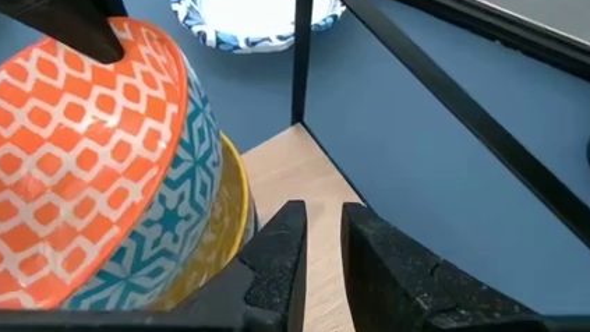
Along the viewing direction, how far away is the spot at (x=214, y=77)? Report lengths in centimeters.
40.3 cm
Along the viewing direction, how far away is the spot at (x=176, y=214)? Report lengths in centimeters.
12.5 cm
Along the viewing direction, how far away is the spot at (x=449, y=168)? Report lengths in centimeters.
35.4 cm
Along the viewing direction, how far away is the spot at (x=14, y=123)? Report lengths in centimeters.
18.4 cm
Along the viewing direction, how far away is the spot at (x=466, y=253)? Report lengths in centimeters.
32.3 cm
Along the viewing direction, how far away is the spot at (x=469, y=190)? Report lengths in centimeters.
34.5 cm
